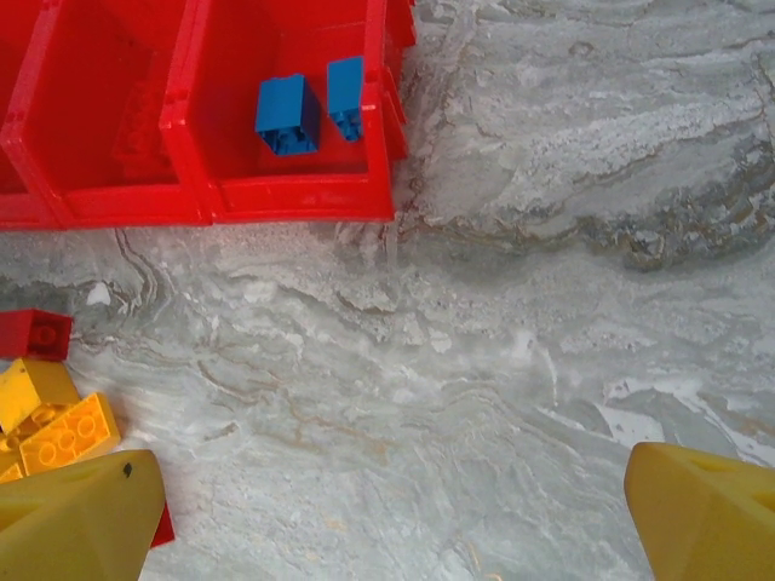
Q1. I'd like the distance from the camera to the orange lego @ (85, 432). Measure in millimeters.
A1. 298 millimeters

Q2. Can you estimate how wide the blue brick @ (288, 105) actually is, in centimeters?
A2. 4.2 centimeters

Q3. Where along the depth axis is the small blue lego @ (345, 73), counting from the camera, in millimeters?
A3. 298 millimeters

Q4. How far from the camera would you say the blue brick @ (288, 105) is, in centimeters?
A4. 30.2 centimeters

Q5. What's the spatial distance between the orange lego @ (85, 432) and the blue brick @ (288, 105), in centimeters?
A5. 24.6 centimeters

